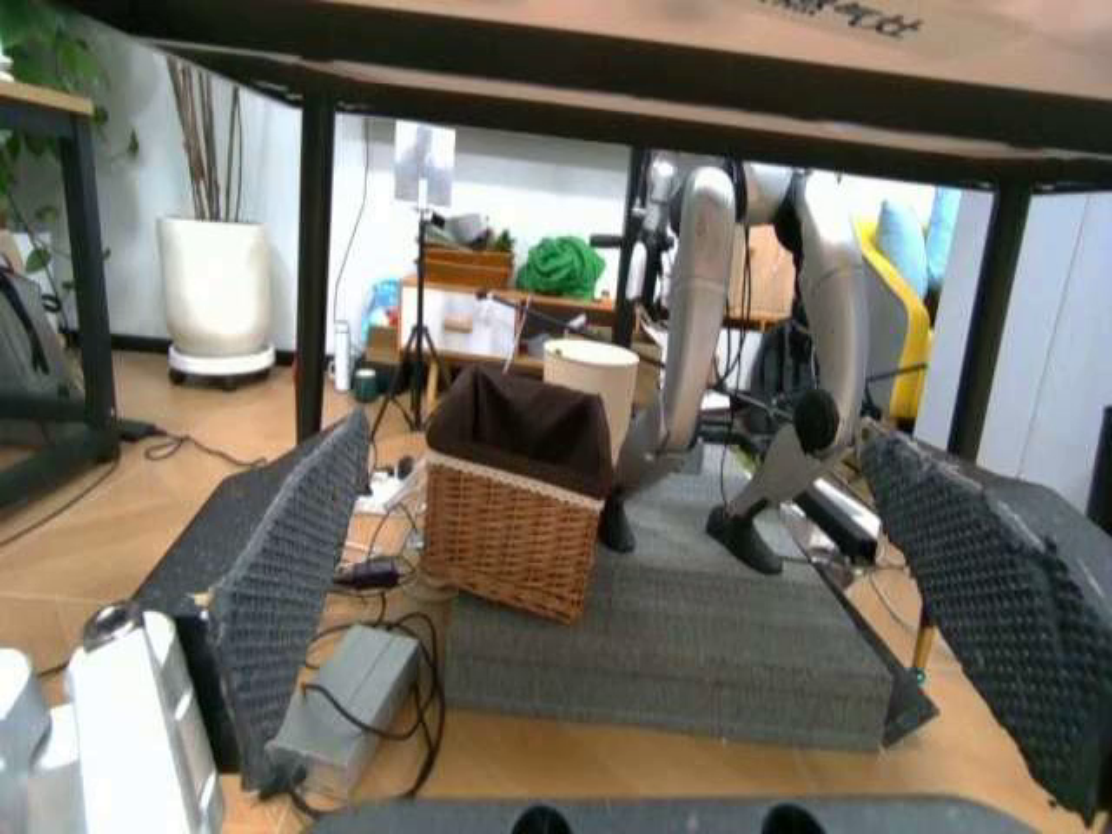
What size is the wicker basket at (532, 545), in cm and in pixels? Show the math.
Physical size ~ 29.1 cm
Edges: (426, 516), (592, 562)
Apparent size = sqrt((592 - 426)**2 + (562 - 516)**2) = 172 px
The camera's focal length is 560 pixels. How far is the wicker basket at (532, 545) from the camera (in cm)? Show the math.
Depth = focal length * physical size / apparent size = 560 * 29.1 / 172 = 94.7 cm
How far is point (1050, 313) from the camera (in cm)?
140.5
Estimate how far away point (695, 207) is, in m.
1.00
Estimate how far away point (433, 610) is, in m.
1.18
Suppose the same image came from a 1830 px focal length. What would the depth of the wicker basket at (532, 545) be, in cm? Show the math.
Depth = focal length * physical size / apparent size = 1830 * 29.1 / 172 = 309.6 cm
